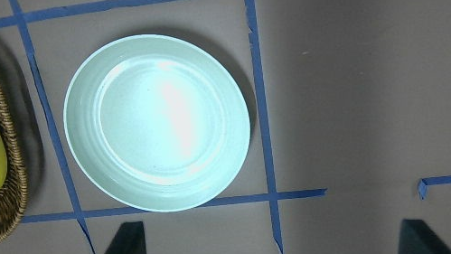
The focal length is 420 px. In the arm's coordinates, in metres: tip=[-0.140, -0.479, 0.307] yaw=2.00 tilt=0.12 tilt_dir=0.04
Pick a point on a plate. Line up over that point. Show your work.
Plate: at (156, 121)
Where the gripper would land: (270, 74)
Gap right in the image ≈ -0.124 m
Gap up in the image ≈ -0.049 m
Image right, in the arm's axes = (cos(yaw), sin(yaw)) = (cos(2.00), sin(2.00)) = (-0.416, 0.909)
Image up, in the arm's axes = (-sin(yaw), cos(yaw)) = (-0.909, -0.416)
Move = gap right * image right + gap up * image up = -0.124 * (-0.416, 0.909) + (-0.049) * (-0.909, -0.416) = (0.096, -0.092) m
Target = tip + move = (-0.140, -0.479) + (0.096, -0.092) = (-0.044, -0.571) m
Distance to move = sqrt(0.096^2 + (-0.092)^2) = 0.133 m
Lined up already (within 0.02 m)? 0.133 >= 0.02, so no
